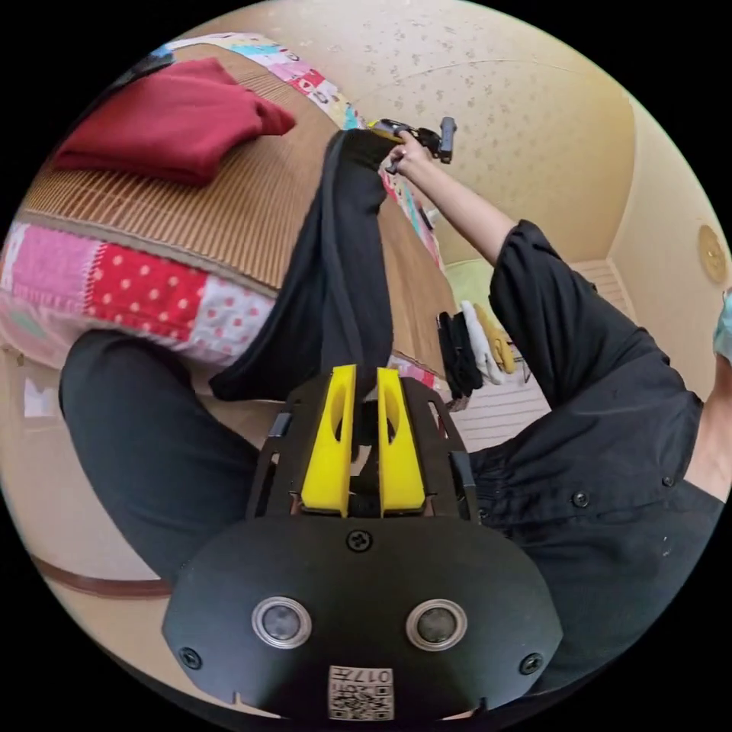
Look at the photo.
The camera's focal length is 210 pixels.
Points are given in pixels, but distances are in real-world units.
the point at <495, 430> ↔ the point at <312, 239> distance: 2.43 m
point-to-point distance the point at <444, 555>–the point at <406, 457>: 0.04 m
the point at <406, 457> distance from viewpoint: 0.07 m
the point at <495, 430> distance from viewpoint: 2.04 m
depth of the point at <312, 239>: 0.23 m
